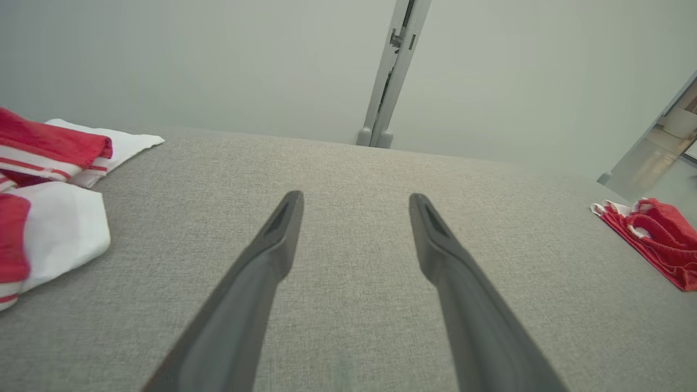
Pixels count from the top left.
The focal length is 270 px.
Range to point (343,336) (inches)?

6.8 in from the camera.

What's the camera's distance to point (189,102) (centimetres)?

Depth: 65.3 cm.

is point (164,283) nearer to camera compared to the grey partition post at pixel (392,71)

yes

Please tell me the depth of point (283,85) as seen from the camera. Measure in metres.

It's roughly 0.669 m from the lens.

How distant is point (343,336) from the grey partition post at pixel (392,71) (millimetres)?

The distance is about 676 mm.

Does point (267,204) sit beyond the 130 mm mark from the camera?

yes

